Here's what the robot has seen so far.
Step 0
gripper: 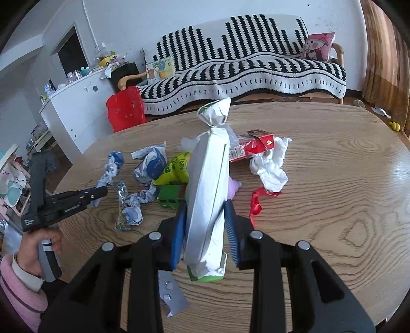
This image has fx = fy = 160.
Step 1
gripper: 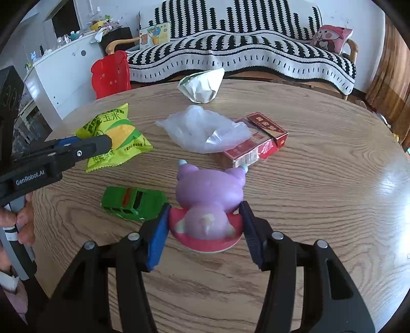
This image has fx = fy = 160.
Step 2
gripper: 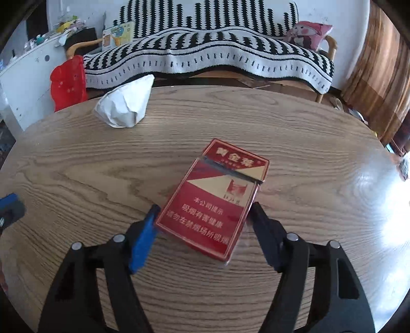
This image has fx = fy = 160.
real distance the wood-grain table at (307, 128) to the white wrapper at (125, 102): 23.9 centimeters
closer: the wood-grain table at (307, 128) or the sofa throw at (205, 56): the wood-grain table
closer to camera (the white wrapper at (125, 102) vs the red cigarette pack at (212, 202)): the red cigarette pack
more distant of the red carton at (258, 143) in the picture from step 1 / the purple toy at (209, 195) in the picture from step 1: the red carton
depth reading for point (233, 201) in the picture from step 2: 10.7 centimeters
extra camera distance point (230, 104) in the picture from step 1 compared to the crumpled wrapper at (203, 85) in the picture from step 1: 3.5 centimeters
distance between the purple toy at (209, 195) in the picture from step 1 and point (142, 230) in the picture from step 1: 4.9 centimeters
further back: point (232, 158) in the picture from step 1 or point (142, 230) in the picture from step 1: point (232, 158) in the picture from step 1
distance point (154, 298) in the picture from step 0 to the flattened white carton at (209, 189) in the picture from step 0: 8.1 centimeters
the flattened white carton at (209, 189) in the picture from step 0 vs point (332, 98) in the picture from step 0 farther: point (332, 98) in the picture from step 0
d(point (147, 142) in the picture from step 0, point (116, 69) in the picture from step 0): 144.3 centimeters
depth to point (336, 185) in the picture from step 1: 14.4 centimeters
